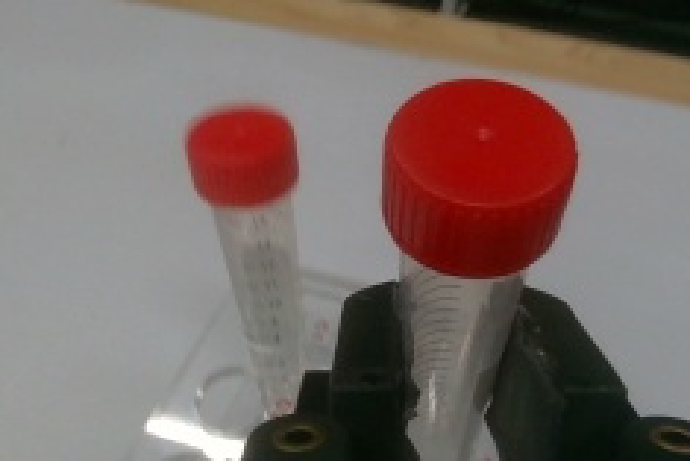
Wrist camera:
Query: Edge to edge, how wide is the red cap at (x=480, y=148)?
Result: 1.6cm
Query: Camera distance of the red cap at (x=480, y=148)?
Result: 5.4cm
